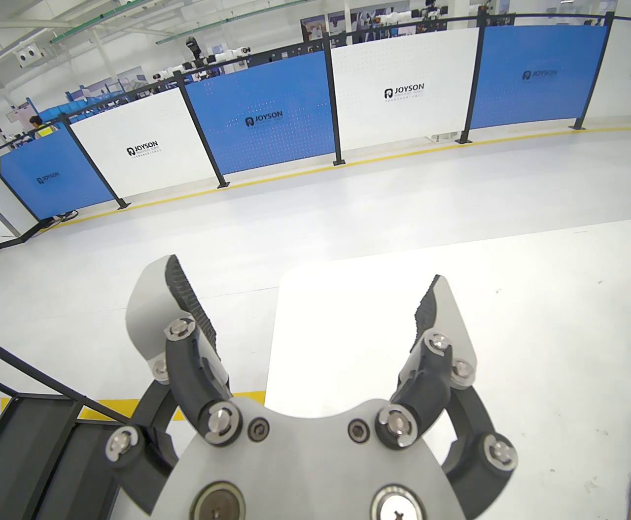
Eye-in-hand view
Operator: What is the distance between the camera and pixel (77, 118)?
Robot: ~91.7 inches.
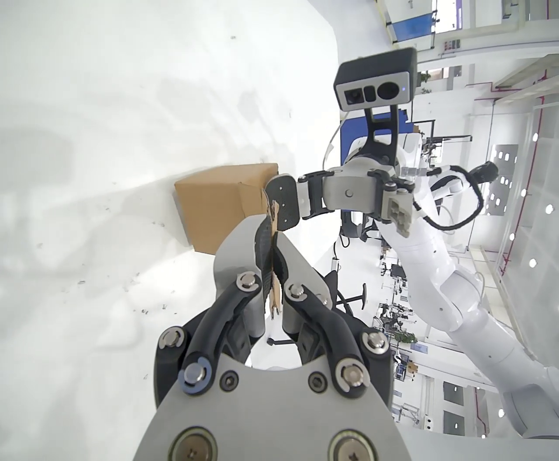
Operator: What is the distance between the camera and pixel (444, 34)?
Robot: ~152.6 inches.
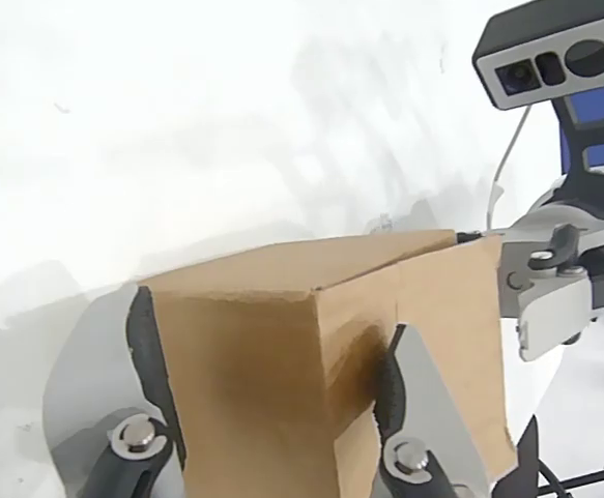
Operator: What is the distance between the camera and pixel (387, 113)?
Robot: ~11.9 inches.
